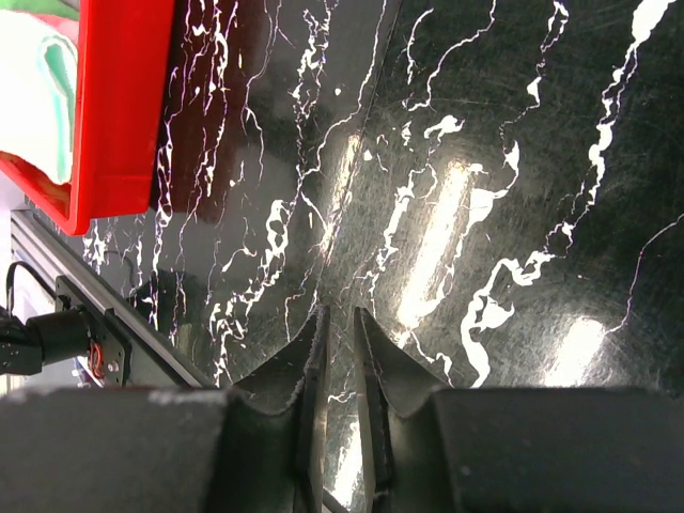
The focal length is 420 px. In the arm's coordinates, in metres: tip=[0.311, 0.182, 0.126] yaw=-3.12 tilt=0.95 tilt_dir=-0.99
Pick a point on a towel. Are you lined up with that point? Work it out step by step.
Towel: at (36, 56)
Where the gripper would land if it went straight down: (462, 276)
Gap right in the picture ≈ -0.323 m
Gap up in the picture ≈ 0.167 m
Picture right, in the arm's axes = (cos(yaw), sin(yaw)) = (cos(-3.12), sin(-3.12)) = (-1.000, -0.022)
Picture up, in the arm's axes = (-sin(yaw), cos(yaw)) = (0.022, -1.000)
Move = gap right × picture right + gap up × picture up = -0.323 × (-1.000, -0.022) + 0.167 × (0.022, -1.000) = (0.327, -0.160) m
Target = tip + move = (0.311, 0.182) + (0.327, -0.160) = (0.638, 0.022) m
Length of the move = √(0.327² + (-0.160)²) = 0.364 m
Lined up (within 0.02 m)? 0.364 ≥ 0.02, so no
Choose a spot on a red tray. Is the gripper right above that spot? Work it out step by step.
Red tray: at (124, 34)
Where the gripper would land if it went straight down: (462, 276)
Gap right in the picture ≈ -0.261 m
Gap up in the picture ≈ 0.182 m
Picture right, in the arm's axes = (cos(yaw), sin(yaw)) = (cos(-3.12), sin(-3.12)) = (-1.000, -0.022)
Picture up, in the arm's axes = (-sin(yaw), cos(yaw)) = (0.022, -1.000)
Move = gap right × picture right + gap up × picture up = -0.261 × (-1.000, -0.022) + 0.182 × (0.022, -1.000) = (0.265, -0.176) m
Target = tip + move = (0.311, 0.182) + (0.265, -0.176) = (0.576, 0.006) m
Length of the move = √(0.265² + (-0.176)²) = 0.318 m
Lined up (within 0.02 m)? 0.318 ≥ 0.02, so no
